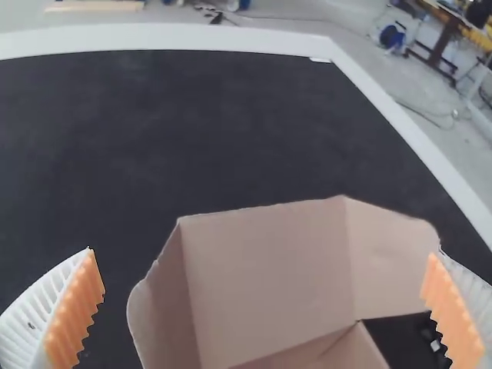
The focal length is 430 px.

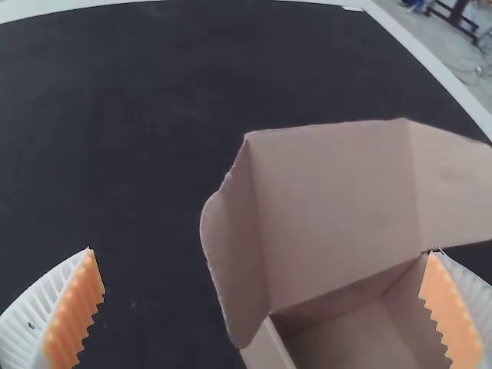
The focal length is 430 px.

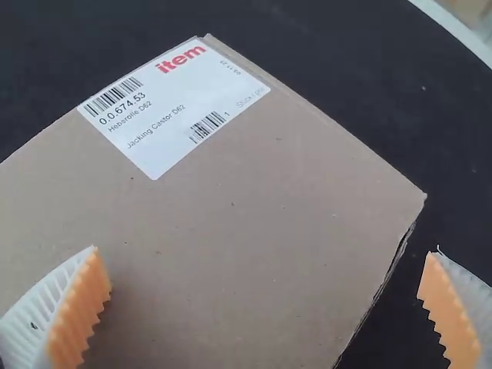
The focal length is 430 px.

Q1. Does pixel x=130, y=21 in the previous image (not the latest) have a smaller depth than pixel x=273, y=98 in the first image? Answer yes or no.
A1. Yes

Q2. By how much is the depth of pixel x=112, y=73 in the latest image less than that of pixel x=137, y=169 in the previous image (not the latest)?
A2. 19 cm

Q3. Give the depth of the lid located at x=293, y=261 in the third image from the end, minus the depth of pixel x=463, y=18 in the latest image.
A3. -25 cm

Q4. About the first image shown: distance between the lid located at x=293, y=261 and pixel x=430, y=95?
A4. Around 362 cm

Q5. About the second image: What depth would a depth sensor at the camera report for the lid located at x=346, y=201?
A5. Around 32 cm

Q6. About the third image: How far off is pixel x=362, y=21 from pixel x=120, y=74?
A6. Around 28 cm

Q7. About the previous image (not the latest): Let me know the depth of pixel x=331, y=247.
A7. Around 32 cm

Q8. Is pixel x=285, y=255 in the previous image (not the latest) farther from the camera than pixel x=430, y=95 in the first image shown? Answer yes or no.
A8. No

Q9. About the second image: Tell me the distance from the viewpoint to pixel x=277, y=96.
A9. Around 63 cm

